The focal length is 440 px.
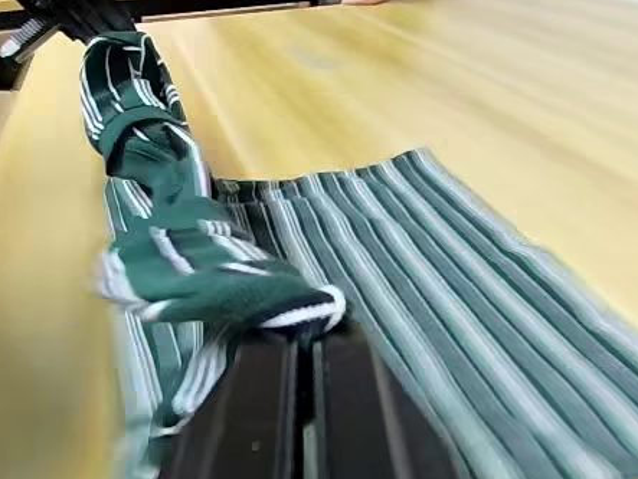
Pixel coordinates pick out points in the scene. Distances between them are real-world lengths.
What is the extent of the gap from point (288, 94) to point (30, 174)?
0.286m

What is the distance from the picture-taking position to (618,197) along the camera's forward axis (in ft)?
1.095

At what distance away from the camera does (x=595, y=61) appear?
58.3 centimetres

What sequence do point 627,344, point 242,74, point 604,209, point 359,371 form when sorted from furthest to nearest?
point 242,74 → point 604,209 → point 627,344 → point 359,371

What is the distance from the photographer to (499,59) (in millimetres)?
601

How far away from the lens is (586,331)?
232mm

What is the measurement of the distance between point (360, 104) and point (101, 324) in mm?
363

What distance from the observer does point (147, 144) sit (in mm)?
261

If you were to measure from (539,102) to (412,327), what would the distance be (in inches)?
14.29

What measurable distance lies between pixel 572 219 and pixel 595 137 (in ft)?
0.489

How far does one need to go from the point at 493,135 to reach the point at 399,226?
178 millimetres

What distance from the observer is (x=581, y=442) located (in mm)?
185

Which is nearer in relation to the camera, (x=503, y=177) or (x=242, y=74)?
(x=503, y=177)

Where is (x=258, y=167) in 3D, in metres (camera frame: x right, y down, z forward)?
(-0.053, -0.063, 0.392)

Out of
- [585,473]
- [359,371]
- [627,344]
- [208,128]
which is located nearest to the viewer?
[359,371]

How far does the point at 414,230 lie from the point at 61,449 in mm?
241

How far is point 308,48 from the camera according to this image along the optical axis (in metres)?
0.683

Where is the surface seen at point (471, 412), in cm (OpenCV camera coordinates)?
(7.1, 8.0, 19.8)

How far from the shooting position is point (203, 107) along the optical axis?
0.511m

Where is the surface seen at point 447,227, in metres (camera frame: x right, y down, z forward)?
(0.089, -0.007, 0.309)

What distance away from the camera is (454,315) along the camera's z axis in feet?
0.796

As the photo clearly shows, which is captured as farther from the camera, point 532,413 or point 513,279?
point 513,279

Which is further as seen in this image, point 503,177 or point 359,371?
point 503,177
